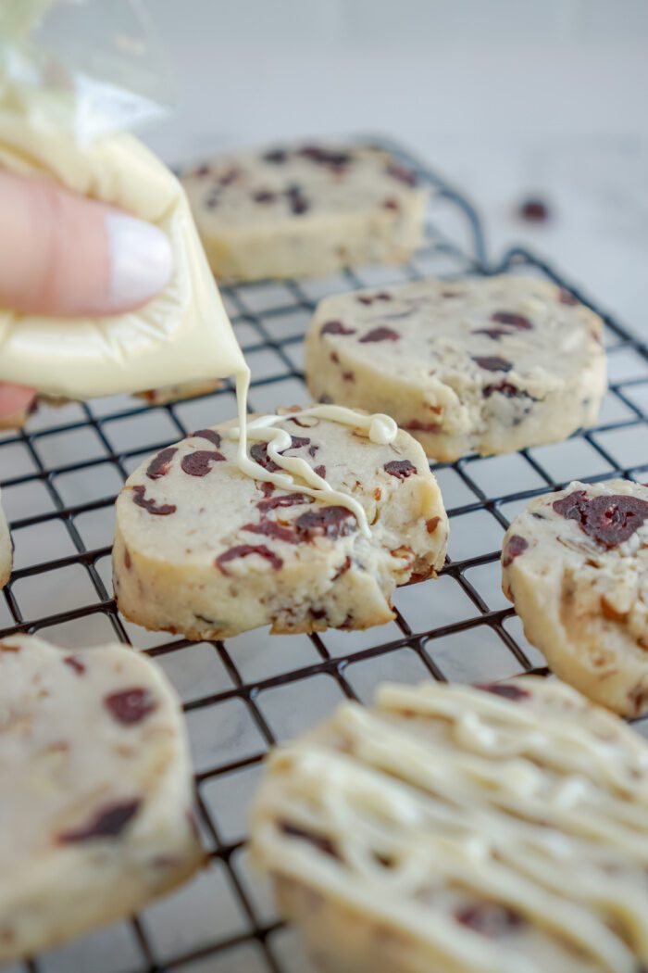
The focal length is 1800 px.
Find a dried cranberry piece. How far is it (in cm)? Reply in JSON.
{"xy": [103, 823], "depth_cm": 23.7}
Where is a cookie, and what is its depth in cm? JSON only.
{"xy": [276, 534], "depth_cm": 28.4}
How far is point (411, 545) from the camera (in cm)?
29.8
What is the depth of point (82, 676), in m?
0.26
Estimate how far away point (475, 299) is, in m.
0.36
